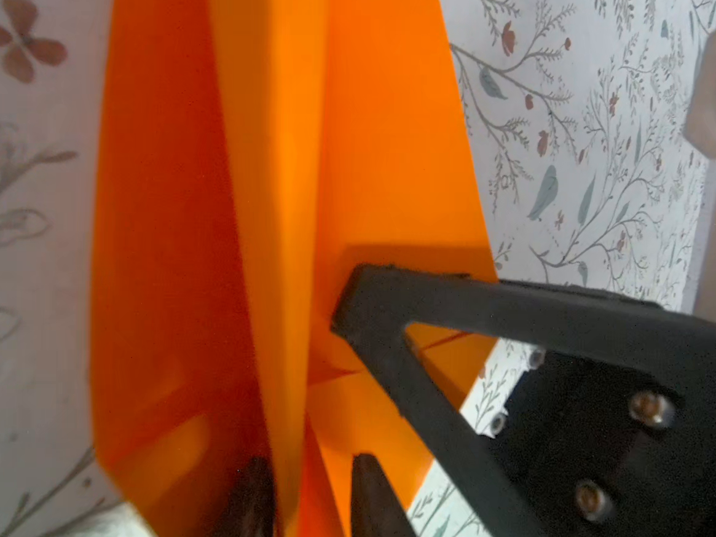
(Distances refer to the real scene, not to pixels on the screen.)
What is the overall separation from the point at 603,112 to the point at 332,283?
23.7 centimetres

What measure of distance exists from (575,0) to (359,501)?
23.0 centimetres

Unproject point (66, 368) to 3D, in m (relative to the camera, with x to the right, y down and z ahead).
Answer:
(-0.057, 0.018, 0.077)

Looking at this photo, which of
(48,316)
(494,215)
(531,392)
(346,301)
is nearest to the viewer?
(48,316)

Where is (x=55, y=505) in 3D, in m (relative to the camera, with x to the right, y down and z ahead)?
(-0.061, 0.045, 0.080)

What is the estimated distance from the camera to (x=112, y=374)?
82mm

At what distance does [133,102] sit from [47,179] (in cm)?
2.0

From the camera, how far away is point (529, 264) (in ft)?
0.727

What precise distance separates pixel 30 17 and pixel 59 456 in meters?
0.077

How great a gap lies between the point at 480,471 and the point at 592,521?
2.2 centimetres

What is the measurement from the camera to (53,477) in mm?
79

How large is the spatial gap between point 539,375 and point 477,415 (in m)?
0.098

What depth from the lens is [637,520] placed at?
89 millimetres

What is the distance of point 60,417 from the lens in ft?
0.255

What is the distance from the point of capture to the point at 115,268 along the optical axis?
78 millimetres

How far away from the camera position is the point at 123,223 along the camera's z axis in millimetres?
77

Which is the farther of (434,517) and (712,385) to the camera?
(434,517)

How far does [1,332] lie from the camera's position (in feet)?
0.222

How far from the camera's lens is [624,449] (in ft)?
0.298

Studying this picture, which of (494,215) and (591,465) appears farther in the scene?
(494,215)

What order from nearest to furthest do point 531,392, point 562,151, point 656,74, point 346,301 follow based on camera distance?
point 346,301 < point 531,392 < point 562,151 < point 656,74

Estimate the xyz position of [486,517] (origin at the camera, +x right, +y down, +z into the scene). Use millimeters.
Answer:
(27, 49, 94)

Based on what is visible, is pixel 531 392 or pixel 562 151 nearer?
pixel 531 392
